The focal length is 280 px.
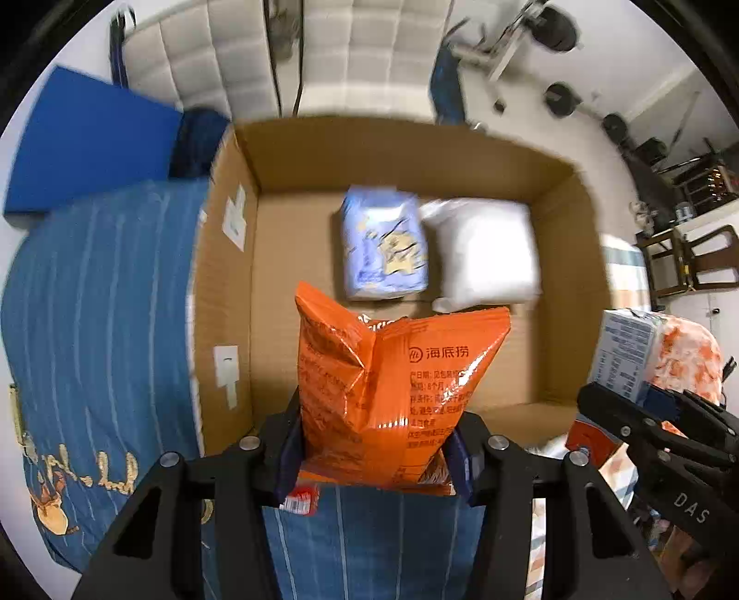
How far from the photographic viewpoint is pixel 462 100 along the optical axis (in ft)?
3.371

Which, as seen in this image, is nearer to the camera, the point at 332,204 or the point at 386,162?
the point at 386,162

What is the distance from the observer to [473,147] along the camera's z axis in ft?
0.627

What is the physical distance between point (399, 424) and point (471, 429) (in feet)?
0.090

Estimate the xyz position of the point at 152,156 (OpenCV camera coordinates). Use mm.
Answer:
(-478, -344, 413)

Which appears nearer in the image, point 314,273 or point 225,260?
point 225,260

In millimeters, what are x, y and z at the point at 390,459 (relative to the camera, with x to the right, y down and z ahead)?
(6, 43, 77)

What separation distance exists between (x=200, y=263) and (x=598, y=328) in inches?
12.95

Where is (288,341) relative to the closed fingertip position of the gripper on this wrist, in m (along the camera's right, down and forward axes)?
(-0.074, -0.008, 0.122)

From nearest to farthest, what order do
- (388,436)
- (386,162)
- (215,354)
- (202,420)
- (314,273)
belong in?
(388,436) < (202,420) < (215,354) < (386,162) < (314,273)

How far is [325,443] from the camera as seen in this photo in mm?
81

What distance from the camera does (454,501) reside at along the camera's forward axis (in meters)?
0.244

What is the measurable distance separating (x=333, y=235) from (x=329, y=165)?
74 mm

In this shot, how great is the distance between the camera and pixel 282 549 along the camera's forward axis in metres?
0.215

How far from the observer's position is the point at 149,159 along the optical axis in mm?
408

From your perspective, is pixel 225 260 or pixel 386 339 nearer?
pixel 386 339

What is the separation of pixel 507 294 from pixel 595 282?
9.5 centimetres

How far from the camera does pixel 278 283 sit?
0.852 ft

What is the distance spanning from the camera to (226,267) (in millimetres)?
199

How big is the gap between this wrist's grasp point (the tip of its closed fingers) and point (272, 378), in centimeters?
14.8

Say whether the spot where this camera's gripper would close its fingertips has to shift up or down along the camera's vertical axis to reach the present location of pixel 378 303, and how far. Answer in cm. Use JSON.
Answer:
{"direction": "up", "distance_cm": 4.4}

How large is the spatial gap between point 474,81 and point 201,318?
6.753 ft

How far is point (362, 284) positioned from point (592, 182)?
1987mm

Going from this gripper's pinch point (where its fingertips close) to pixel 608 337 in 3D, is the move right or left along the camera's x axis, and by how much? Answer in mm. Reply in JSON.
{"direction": "right", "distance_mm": 118}

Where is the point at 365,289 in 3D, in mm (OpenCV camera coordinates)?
(-3, -20, 234)

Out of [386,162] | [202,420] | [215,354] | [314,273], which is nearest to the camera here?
[202,420]

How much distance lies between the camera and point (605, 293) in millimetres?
192
